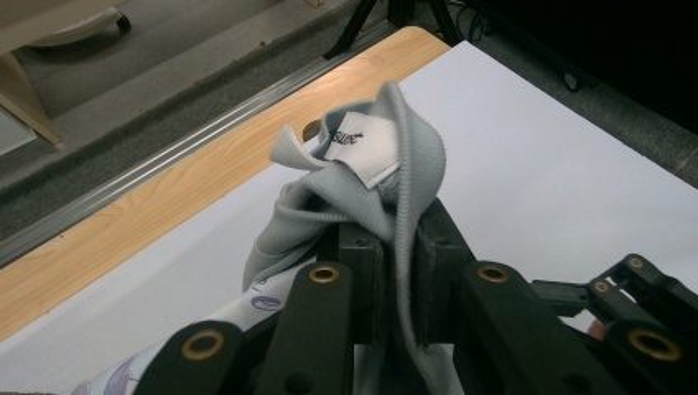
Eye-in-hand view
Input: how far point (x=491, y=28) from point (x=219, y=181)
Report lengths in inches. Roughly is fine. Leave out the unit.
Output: 57
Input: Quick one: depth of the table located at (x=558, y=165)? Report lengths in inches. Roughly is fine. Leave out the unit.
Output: 16
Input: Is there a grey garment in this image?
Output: yep
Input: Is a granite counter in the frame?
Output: nope
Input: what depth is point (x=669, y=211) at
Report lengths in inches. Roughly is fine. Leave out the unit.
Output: 15
